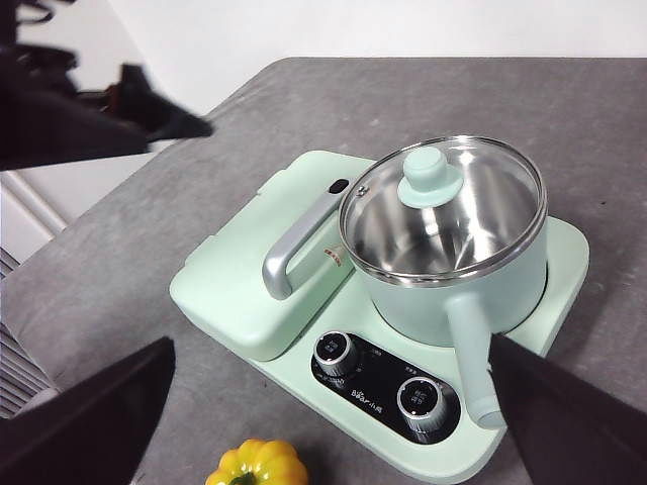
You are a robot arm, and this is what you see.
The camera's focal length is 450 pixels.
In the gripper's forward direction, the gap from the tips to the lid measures 242 mm.
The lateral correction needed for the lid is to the right.
